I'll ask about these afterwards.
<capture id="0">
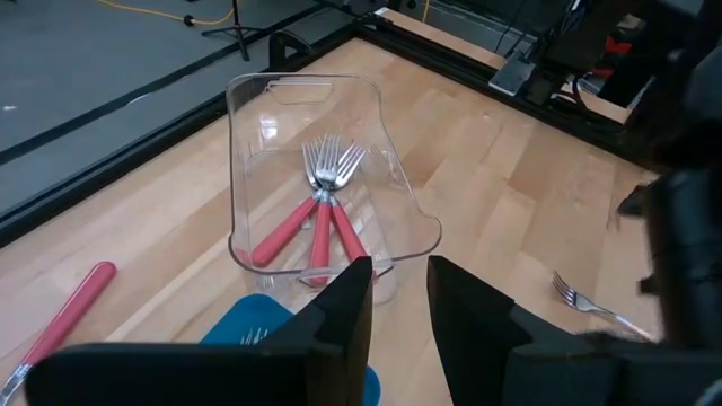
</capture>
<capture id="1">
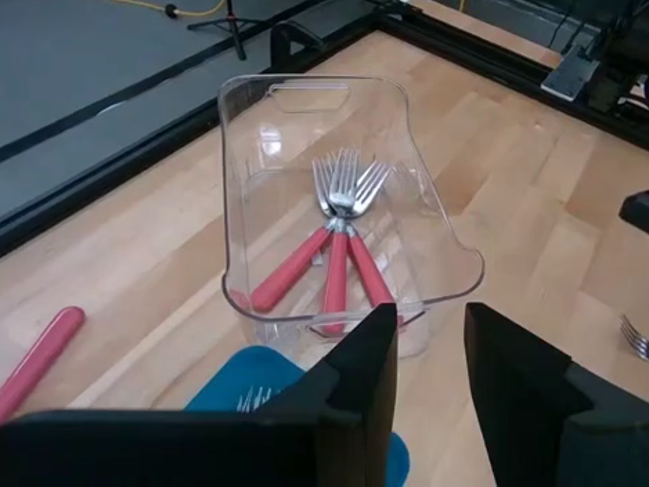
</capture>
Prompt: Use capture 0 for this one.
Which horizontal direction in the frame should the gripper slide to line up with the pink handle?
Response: left

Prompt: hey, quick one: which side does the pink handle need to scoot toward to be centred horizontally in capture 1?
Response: right

